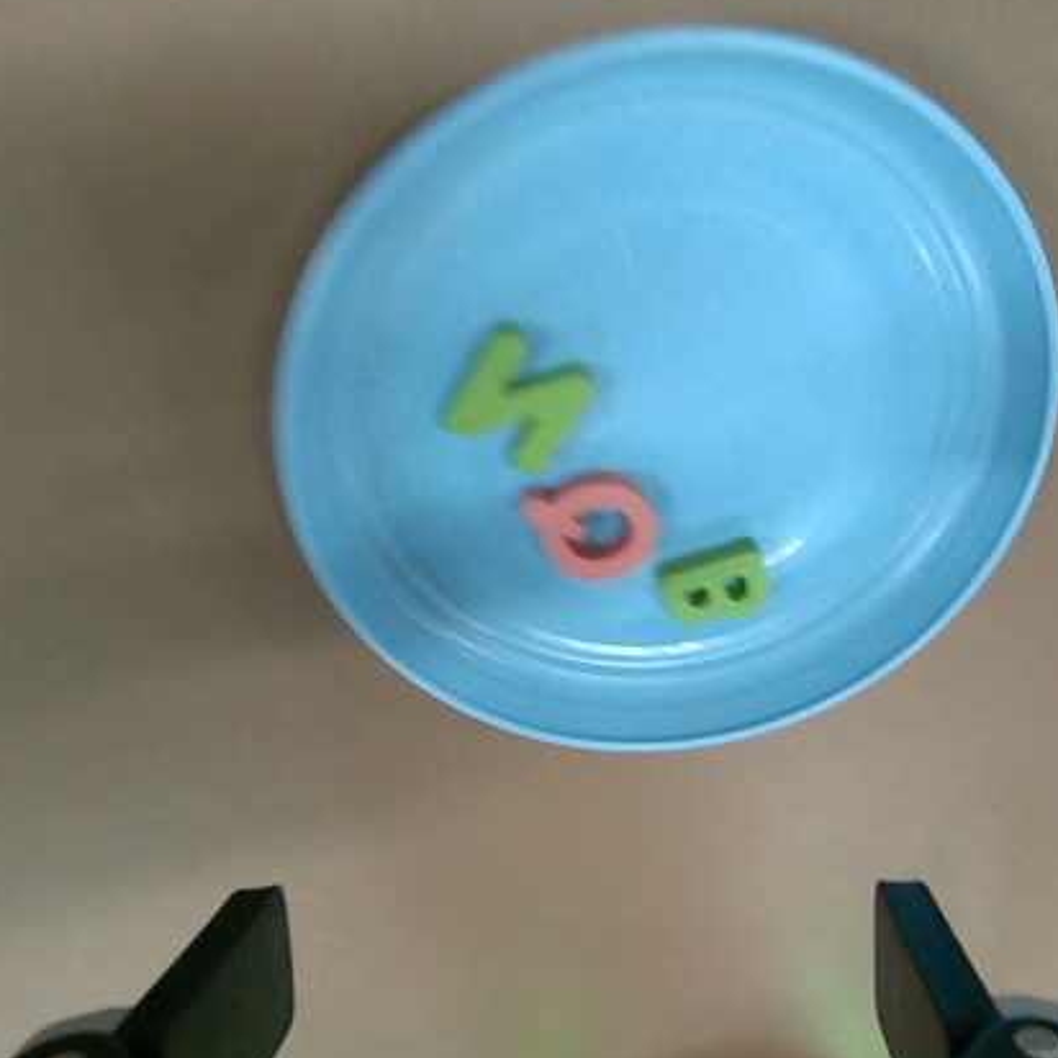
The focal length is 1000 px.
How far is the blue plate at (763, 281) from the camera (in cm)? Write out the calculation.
Physical span ≈ 19.4 cm
Opposite edges: (278, 389), (1056, 389)
Apparent span = 1056 - 278 = 778 px
Distance = focal length * physical span / apparent span = 1000 * 19.4 / 778 = 24.9 cm
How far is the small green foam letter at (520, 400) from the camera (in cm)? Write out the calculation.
Physical span ≈ 2.9 cm
Opposite edges: (471, 371), (570, 430)
Apparent span = sqrt((570 - 471)^2 + (430 - 371)^2) = 115 px
Distance = focal length * physical span / apparent span = 1000 * 2.9 / 115 = 25.2 cm
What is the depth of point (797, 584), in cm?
30.1
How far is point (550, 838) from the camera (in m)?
0.353
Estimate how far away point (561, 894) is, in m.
0.370
